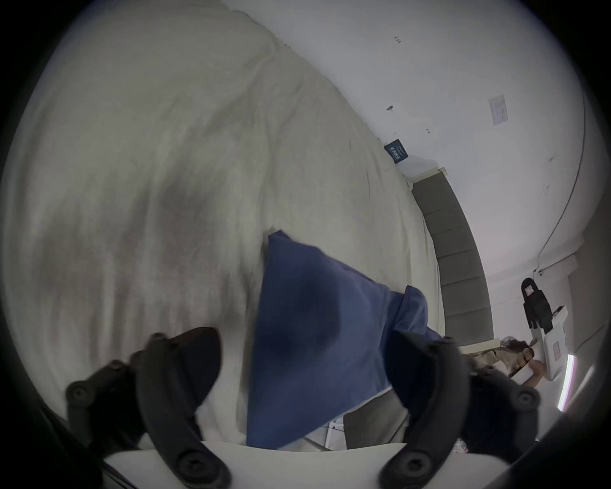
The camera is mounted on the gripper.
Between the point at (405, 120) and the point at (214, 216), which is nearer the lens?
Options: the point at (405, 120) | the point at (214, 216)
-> the point at (214, 216)
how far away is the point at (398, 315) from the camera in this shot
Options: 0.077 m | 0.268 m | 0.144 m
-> 0.268 m
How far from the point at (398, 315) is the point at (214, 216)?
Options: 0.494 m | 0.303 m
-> 0.303 m
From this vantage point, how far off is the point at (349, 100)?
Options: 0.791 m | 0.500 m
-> 0.791 m
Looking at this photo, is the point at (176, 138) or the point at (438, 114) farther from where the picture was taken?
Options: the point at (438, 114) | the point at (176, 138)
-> the point at (438, 114)
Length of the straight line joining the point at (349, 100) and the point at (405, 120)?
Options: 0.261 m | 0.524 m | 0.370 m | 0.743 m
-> 0.370 m
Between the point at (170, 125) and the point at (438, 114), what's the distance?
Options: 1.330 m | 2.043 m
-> 1.330 m
